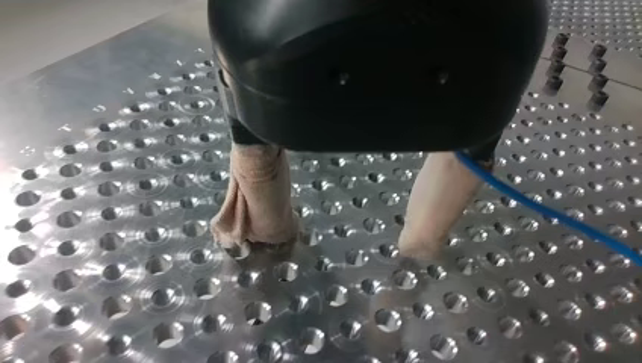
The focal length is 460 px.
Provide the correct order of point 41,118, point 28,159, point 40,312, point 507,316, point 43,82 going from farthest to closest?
1. point 43,82
2. point 41,118
3. point 28,159
4. point 507,316
5. point 40,312

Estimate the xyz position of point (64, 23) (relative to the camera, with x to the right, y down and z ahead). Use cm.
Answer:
(-16.1, -10.6, 28.3)

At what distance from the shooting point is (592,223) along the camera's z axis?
21.5 centimetres

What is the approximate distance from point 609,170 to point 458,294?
0.139 meters

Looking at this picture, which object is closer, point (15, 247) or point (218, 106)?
point (15, 247)

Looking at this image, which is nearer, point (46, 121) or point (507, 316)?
point (507, 316)

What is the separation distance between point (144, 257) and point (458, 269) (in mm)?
118

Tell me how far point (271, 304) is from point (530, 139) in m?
0.184

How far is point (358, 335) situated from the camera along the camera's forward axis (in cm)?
15.4

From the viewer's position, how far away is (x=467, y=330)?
0.162m

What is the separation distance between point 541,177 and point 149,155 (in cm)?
19.3

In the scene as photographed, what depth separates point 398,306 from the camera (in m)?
0.165

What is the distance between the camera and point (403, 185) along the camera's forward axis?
0.708 feet

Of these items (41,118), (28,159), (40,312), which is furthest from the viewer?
(41,118)

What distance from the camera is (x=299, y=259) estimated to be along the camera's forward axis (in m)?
0.174

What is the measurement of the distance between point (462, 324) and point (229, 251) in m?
0.088

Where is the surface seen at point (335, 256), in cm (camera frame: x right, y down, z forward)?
(0.4, 2.3, 17.8)

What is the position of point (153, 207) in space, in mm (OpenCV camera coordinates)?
(-68, 5, 183)

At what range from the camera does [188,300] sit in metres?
0.155

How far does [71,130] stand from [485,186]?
0.637 feet

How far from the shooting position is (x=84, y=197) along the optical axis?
18.1 cm

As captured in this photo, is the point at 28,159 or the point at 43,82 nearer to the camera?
the point at 28,159

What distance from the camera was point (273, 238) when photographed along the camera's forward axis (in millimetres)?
169
